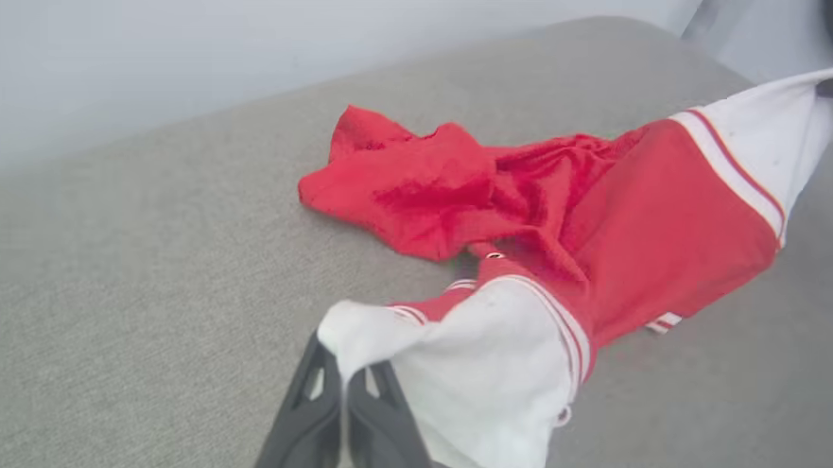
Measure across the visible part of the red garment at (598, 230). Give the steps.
True size ≈ 26.8 cm
Opposite edges: (367, 228), (781, 232)
Size in the image = sqrt((781 - 367)^2 + (232 - 228)^2) = 414 px
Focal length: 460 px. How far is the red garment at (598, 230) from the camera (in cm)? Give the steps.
Depth = focal length * true size / size in the image = 460 * 26.8 / 414 = 29.8 cm
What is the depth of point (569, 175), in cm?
33.5
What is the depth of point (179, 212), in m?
0.342
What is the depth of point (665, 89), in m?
0.488
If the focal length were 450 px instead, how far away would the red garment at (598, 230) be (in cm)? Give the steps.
Depth = focal length * true size / size in the image = 450 * 26.8 / 414 = 29.1 cm
